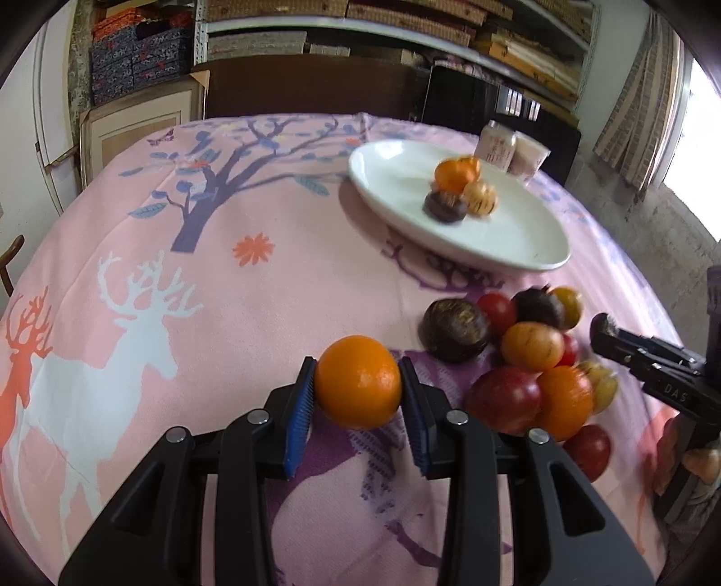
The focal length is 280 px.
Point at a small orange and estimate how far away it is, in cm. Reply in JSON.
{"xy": [356, 383], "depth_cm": 9.7}
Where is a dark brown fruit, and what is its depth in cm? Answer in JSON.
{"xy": [454, 330], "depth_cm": 14.9}
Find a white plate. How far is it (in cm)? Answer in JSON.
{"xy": [522, 236], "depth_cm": 27.1}
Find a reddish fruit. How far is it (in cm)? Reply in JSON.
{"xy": [504, 397], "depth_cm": 11.5}
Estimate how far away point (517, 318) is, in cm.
16.5
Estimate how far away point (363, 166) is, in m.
0.268
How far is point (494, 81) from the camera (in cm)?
95.9
